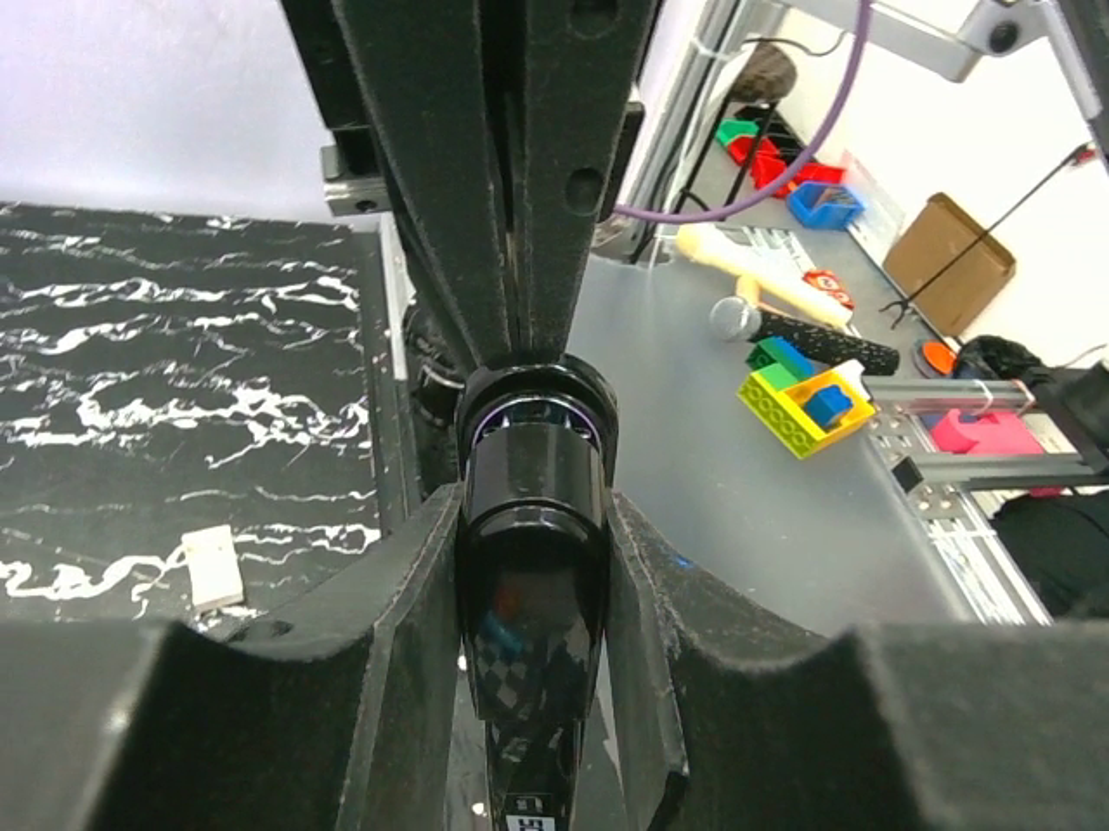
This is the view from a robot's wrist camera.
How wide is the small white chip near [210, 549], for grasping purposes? 0.030 meters.
